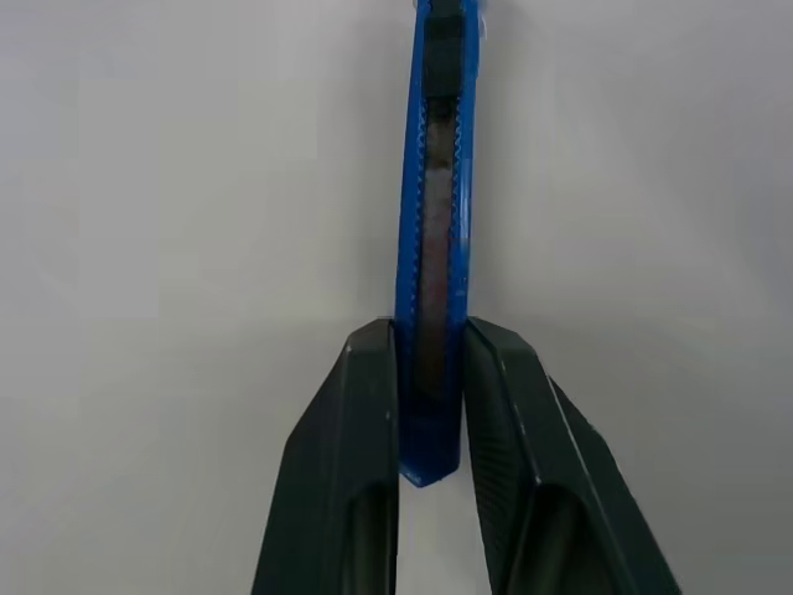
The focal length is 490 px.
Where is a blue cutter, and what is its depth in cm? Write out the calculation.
Position in the image: (435, 248)
Edges: (399, 240), (468, 244)
Span in the image = sqrt((468 - 399)^2 + (244 - 240)^2) = 69 px
Actual span: about 1.3 cm
Depth = focal length * actual span / span in the image = 490 * 1.3 / 69 = 9.2 cm
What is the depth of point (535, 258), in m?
0.10
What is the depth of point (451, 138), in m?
0.10
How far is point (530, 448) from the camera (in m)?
0.06
